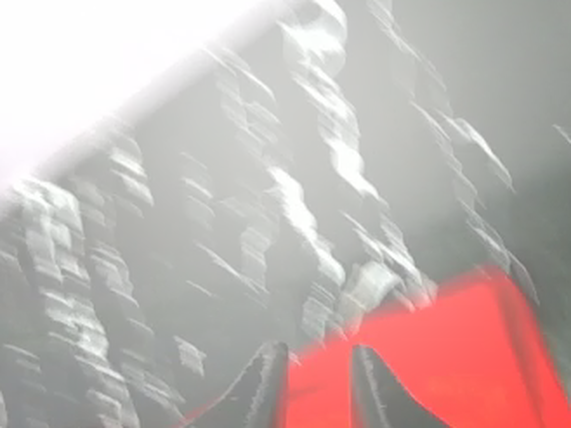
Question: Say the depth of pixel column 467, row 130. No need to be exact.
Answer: ~10 inches

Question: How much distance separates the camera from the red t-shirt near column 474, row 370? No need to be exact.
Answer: ~10 inches

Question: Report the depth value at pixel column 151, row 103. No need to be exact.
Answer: ~14 inches

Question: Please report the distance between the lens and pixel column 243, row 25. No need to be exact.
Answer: ~12 inches

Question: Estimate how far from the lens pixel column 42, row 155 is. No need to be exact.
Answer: ~16 inches

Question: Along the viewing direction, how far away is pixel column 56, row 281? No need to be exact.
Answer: ~16 inches

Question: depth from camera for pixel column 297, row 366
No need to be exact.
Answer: ~12 inches

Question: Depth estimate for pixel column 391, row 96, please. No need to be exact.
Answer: ~11 inches

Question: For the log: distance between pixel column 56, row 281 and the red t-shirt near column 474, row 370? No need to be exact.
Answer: ~10 inches

